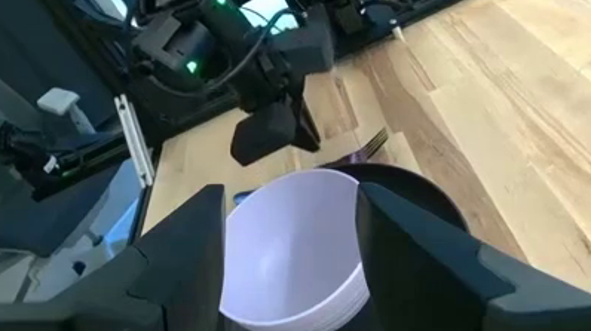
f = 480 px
> Find: distance between gripper tips and the bowl at x=296, y=296. Give it in inches. No need to be exact.
Roughly 13 in.
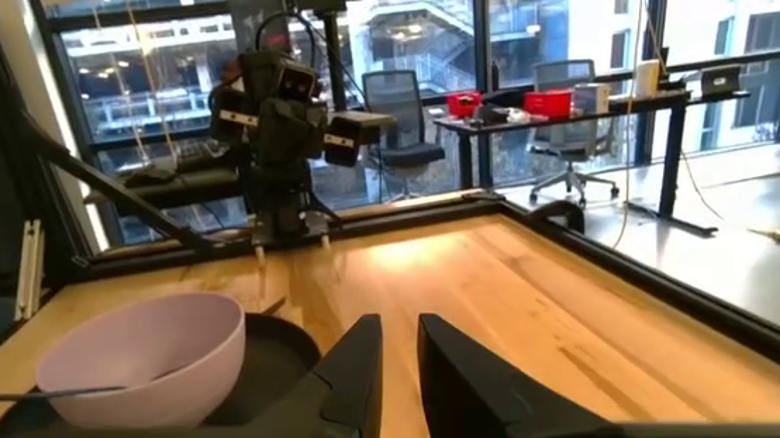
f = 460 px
> Find: distance between gripper tips and the bowl at x=162, y=347. Give it in inches. No need to be exact.
Roughly 14 in.
